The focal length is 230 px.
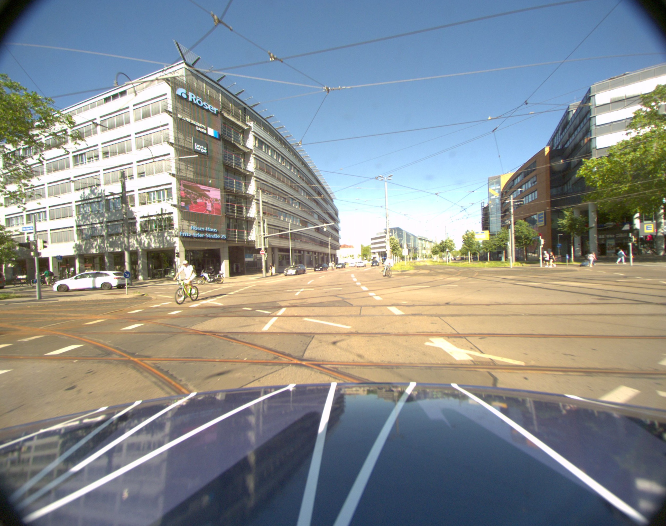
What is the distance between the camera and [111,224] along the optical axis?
29216mm

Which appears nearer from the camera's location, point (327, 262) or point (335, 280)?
point (335, 280)

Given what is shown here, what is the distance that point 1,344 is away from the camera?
551 centimetres

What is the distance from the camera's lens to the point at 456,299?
352 inches

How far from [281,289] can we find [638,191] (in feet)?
134

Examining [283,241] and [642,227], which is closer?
[283,241]

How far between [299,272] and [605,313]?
96.5 ft

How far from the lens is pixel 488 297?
368 inches

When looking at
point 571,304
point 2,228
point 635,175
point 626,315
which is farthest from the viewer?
point 2,228

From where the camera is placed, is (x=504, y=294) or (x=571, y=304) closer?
(x=571, y=304)

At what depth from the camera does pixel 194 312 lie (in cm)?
850

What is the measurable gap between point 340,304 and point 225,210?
26458 millimetres

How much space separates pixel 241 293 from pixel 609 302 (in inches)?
614

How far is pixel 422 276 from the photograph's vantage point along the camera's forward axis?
19.8 meters

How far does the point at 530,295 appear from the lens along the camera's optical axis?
936cm

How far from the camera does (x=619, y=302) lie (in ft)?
25.5

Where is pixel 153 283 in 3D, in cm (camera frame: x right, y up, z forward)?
(-1847, -185, 2392)

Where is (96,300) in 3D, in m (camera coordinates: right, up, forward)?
(-12.43, -1.84, 12.23)

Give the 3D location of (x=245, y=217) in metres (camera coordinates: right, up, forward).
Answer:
(-12.04, 6.58, 31.75)

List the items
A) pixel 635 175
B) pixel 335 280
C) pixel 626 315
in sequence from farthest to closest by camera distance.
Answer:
1. pixel 635 175
2. pixel 335 280
3. pixel 626 315

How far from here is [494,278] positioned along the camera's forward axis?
16.0 metres

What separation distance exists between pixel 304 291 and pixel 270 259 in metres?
26.6

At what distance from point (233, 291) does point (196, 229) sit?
15549 millimetres
